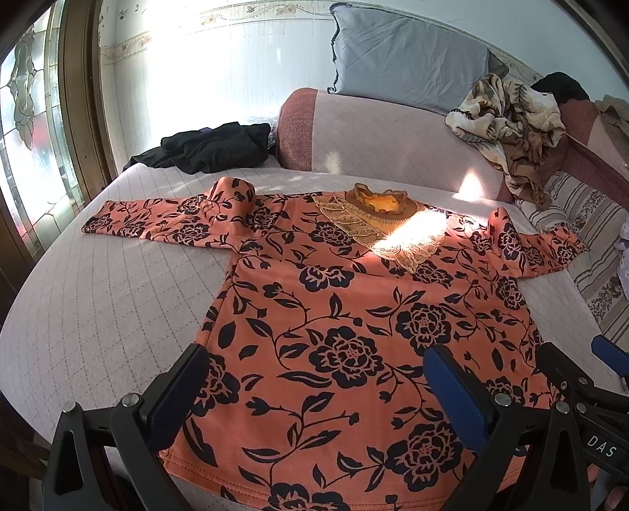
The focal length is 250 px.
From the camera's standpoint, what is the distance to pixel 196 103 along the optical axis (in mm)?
816

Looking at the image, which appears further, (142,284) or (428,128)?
(428,128)

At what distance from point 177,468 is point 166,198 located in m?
0.509

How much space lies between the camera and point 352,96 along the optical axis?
26.49 inches

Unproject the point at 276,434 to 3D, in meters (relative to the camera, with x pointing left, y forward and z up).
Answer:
(0.034, 0.179, -0.156)

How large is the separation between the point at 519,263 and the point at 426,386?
0.335m

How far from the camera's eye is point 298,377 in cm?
22.4

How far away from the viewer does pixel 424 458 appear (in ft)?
0.526

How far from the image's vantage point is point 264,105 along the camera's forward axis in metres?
0.839

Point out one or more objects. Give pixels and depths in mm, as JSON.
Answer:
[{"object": "quilted bed", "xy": [110, 303], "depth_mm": 268}, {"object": "dark garment", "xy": [209, 149], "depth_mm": 561}]

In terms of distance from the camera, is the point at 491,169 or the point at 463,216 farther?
the point at 491,169

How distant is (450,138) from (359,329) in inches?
26.57

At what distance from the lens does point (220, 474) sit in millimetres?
143

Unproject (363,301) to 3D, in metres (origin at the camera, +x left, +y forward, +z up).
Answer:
(-0.058, 0.296, -0.055)

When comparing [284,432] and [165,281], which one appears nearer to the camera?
[284,432]

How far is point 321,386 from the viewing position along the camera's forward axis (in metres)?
0.219

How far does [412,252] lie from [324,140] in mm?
415

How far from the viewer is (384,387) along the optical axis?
22.0 cm
